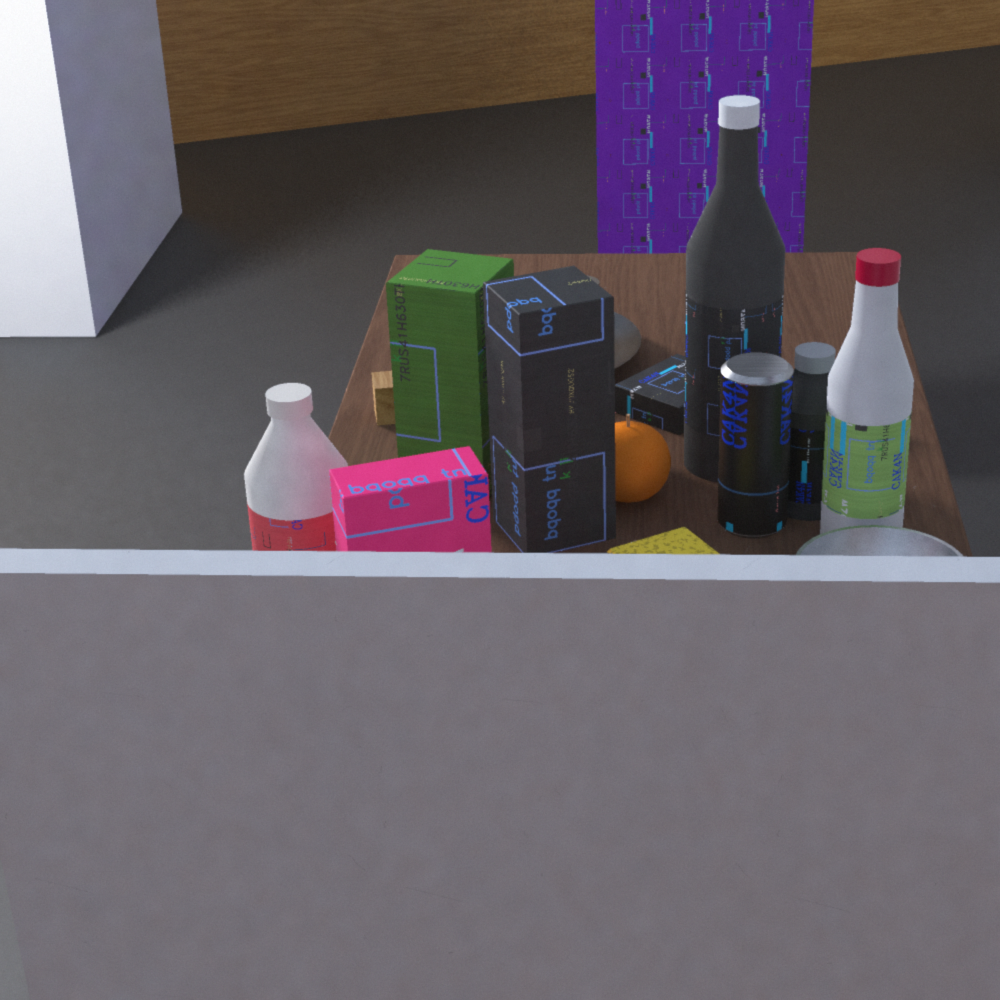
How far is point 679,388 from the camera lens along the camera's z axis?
1569 mm

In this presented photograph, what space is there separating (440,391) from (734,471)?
0.236 metres

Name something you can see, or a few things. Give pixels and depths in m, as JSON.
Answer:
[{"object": "box", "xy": [441, 352], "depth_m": 1.404}]

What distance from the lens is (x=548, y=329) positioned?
4.249ft

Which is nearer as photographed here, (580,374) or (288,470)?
(288,470)

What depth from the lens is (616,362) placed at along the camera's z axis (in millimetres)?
1645

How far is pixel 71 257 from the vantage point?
350.0 centimetres

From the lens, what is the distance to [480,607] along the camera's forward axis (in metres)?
0.743

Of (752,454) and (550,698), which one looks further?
(752,454)

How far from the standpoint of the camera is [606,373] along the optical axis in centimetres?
132.9

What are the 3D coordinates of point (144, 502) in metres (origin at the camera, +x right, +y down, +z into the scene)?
(-0.575, 0.004, 2.964)

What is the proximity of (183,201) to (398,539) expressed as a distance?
10.863 feet

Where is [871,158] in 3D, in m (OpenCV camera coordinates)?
(0.889, -0.817, 4.385)

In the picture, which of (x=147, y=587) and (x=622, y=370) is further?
(x=622, y=370)

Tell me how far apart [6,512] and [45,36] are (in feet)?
3.032

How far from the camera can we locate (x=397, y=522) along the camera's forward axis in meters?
1.126

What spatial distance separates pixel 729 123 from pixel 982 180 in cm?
304.2

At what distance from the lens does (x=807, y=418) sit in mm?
1371
